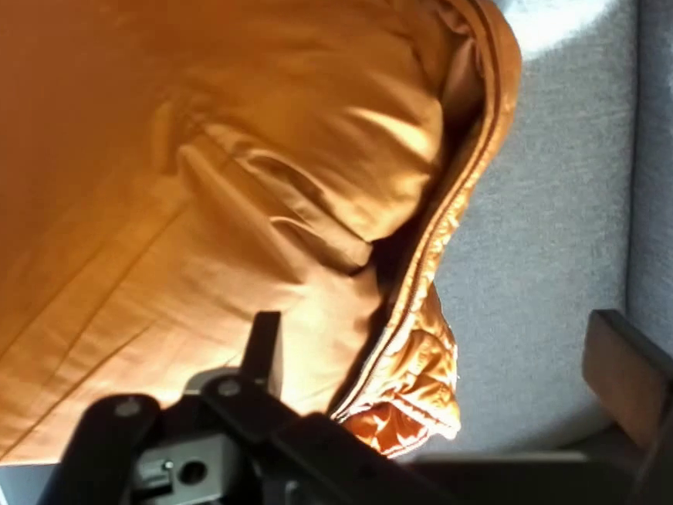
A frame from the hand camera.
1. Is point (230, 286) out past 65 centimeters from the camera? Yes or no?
No.
